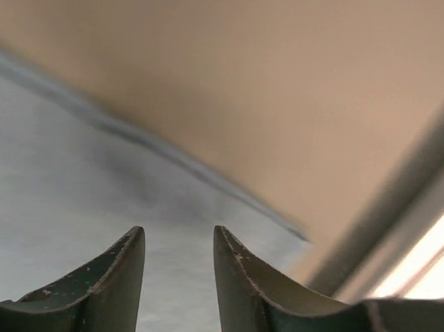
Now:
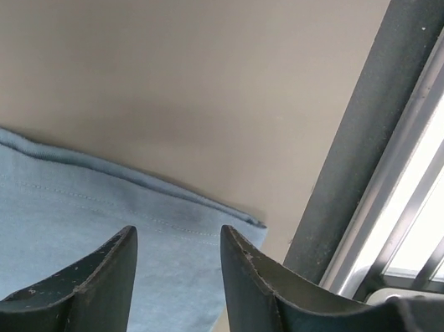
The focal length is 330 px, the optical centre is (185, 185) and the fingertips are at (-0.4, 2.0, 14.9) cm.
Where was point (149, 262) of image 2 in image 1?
[182, 255]
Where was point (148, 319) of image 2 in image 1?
[163, 311]
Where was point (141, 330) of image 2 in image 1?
[154, 321]
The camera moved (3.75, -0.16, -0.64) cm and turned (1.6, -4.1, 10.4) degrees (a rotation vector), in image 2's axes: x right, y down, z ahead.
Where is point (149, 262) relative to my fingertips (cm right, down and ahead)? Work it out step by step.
Same point in image 1: (182, 255)
Lens distortion: small
Without the rotation = (182, 255) rotated by (-1.6, 4.1, -10.4) degrees = (219, 262)
Shift in x = 219 − 149 = 70 px
Pixels from centre = 219 − 185 = 34 px
Depth = (focal length × move right − pixels from centre × move ahead) / shift = (330 × 3.75 − 34 × (-0.64)) / 70 = (1237.5 − (-21.76)) / 70 = 1259.26 / 70 = 18.0 cm
Right of the camera = (x − centre x) × depth / focal length = (149 − 185) × 18.0 / 330 = -2.0 cm
Down from the camera = (y − centre y) × depth / focal length = (262 − 185) × 18.0 / 330 = 4.2 cm
Offset = (right, down, depth) − fingertips = (-2.0, 4.2, 18.0) − (-0.4, 2.0, 14.9) = (-1.6, 2.2, 3.1) cm
Between the fingers? no
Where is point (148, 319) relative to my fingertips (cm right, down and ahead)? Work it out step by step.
Same point in image 1: (163, 311)
Lens distortion: small
Without the rotation = (163, 311) rotated by (-1.6, 4.1, -10.4) degrees = (211, 321)
Shift in x = 211 − 148 = 63 px
Pixels from centre = 211 − 185 = 26 px
Depth = (focal length × move right − pixels from centre × move ahead) / shift = (330 × 3.75 − 26 × (-0.64)) / 63 = (1237.5 − (-16.64)) / 63 = 1254.14 / 63 = 19.9 cm
Right of the camera = (x − centre x) × depth / focal length = (148 − 185) × 19.9 / 330 = -2.2 cm
Down from the camera = (y − centre y) × depth / focal length = (319 − 185) × 19.9 / 330 = 8.1 cm
Offset = (right, down, depth) − fingertips = (-2.2, 8.1, 19.9) − (-0.4, 2.0, 14.9) = (-1.8, 6.1, 5.0) cm
Between the fingers? no
